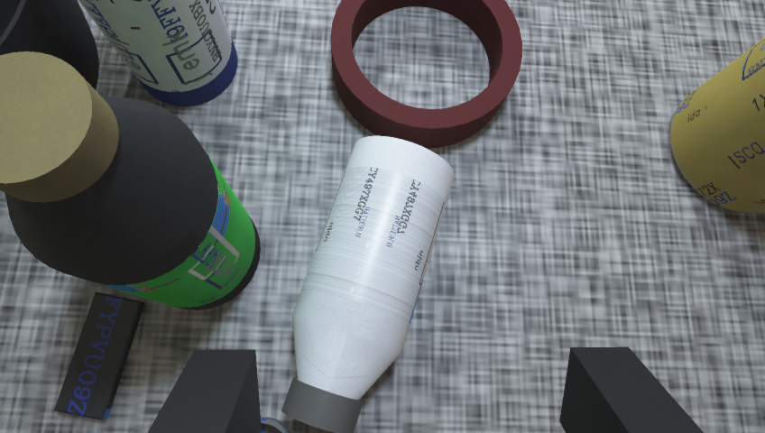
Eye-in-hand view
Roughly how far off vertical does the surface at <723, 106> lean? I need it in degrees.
0
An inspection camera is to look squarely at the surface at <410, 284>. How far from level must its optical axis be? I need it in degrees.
39
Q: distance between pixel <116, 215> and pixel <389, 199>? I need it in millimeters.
104
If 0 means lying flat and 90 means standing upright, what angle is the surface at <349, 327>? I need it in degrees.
2
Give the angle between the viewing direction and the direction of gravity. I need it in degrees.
16
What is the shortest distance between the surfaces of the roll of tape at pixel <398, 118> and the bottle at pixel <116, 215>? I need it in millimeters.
73
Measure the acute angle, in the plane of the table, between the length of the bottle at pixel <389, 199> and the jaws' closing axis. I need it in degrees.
72
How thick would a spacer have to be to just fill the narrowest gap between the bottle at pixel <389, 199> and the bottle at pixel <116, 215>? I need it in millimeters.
26
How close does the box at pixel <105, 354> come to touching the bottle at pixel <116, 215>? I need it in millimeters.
6
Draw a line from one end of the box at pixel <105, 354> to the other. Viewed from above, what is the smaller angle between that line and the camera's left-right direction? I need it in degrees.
79
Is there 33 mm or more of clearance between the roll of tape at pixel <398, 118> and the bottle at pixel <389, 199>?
nope
